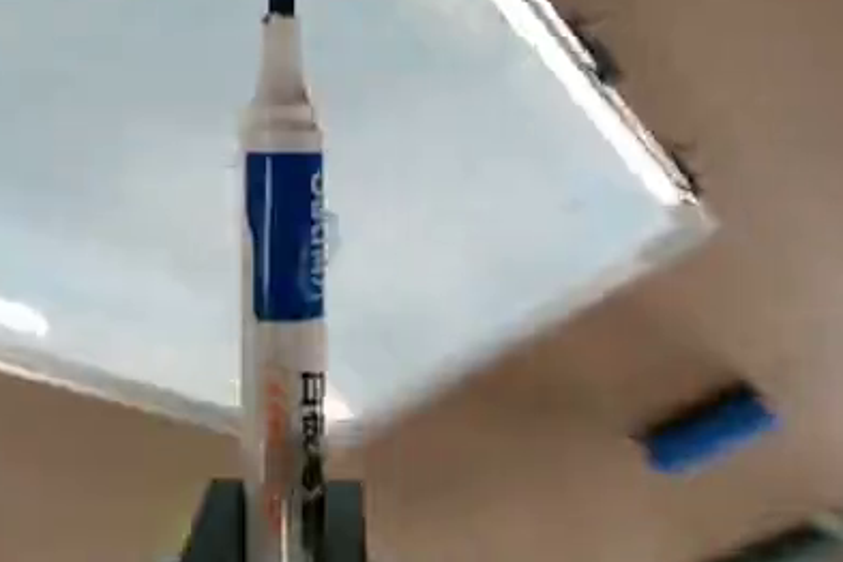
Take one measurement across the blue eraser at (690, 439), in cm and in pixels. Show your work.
Actual size ≈ 11.1 cm
Edges: (648, 461), (765, 403)
Size in pixels = sqrt((765 - 648)^2 + (461 - 403)^2) = 131 px
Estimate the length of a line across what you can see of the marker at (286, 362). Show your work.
Actual size ≈ 1.3 cm
Edges: (242, 362), (324, 363)
Size in pixels = sqrt((324 - 242)^2 + (363 - 362)^2) = 82 px
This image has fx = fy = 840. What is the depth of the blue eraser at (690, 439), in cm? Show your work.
Depth = focal length * actual size / size in pixels = 840 * 11.1 / 131 = 71.2 cm
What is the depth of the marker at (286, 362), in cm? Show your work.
Depth = focal length * actual size / size in pixels = 840 * 1.3 / 82 = 13.3 cm
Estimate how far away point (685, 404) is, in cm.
69.2
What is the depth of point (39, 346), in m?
0.40
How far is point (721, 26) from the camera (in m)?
0.36
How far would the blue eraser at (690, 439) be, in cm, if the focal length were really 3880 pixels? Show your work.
Depth = focal length * actual size / size in pixels = 3880 * 11.1 / 131 = 328.8 cm
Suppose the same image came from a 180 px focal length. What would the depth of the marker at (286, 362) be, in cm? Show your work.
Depth = focal length * actual size / size in pixels = 180 * 1.3 / 82 = 2.9 cm
